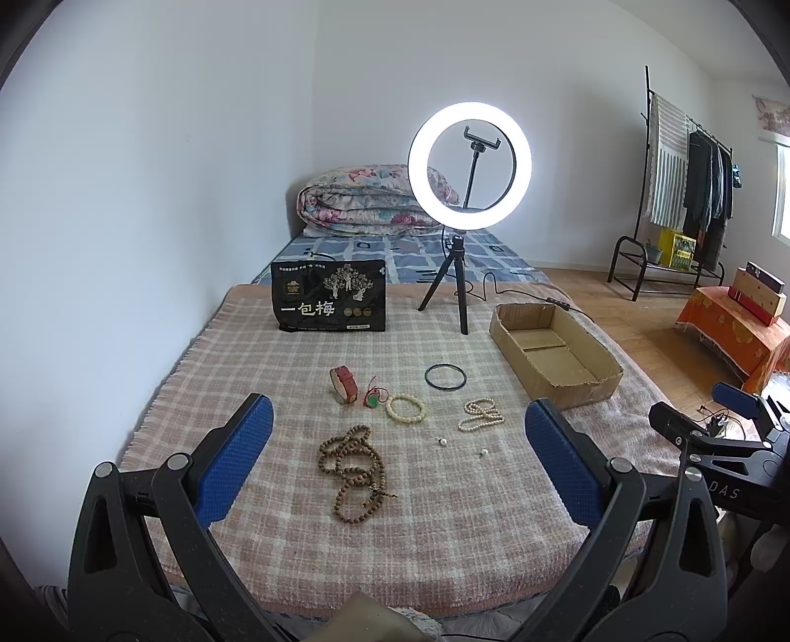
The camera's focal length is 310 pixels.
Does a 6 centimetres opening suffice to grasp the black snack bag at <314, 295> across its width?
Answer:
no
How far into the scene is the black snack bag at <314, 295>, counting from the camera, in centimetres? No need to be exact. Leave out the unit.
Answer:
60
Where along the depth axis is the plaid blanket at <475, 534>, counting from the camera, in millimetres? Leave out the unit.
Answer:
262
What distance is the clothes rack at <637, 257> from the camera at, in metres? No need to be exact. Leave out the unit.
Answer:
1.70
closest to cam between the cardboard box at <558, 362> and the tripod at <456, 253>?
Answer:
cardboard box
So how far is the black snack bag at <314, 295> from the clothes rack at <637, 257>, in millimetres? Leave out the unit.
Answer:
2266
